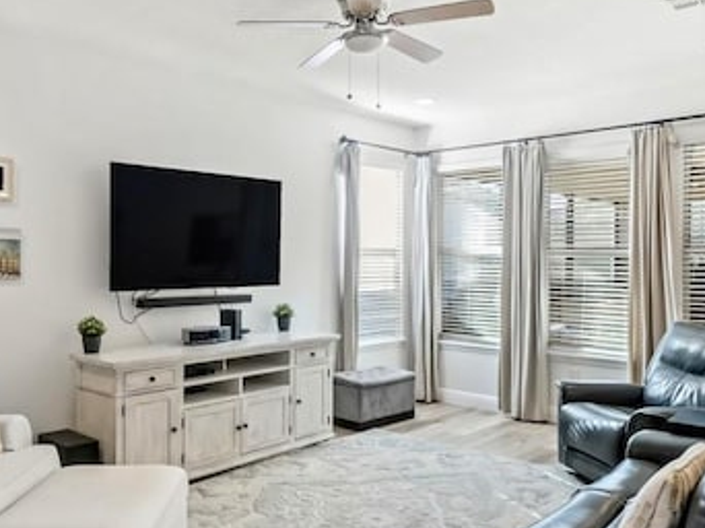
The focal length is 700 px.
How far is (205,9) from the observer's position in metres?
3.68

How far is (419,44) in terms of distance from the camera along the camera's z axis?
11.2 feet

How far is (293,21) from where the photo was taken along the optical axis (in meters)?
3.61

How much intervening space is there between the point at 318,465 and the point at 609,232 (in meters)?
3.02

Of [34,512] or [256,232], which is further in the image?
[256,232]

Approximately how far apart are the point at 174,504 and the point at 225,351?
5.08ft

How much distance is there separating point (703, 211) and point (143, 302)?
4069mm

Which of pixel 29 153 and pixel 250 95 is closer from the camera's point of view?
pixel 29 153

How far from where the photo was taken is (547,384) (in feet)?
19.5

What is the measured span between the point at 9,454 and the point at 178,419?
1.17 meters

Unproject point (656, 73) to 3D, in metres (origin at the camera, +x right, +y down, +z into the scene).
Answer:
(2.17, -1.37, 5.11)

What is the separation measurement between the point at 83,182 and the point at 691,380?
397 cm

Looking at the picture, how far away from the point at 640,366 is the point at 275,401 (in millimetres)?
2743

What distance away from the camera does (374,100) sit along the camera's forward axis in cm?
588

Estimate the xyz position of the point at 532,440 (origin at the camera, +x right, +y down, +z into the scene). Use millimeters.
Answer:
(1352, 1332, 5374)

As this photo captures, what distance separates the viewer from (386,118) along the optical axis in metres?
6.58

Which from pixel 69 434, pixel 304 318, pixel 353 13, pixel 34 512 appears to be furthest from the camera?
pixel 304 318

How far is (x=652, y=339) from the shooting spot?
5302mm

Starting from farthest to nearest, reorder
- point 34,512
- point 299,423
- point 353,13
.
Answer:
point 299,423 > point 353,13 > point 34,512

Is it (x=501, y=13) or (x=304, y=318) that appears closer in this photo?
(x=501, y=13)

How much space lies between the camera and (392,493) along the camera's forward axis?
4.07 meters

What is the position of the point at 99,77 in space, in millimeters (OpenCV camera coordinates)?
(-1647, -1213, 4417)

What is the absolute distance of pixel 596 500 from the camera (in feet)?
9.05
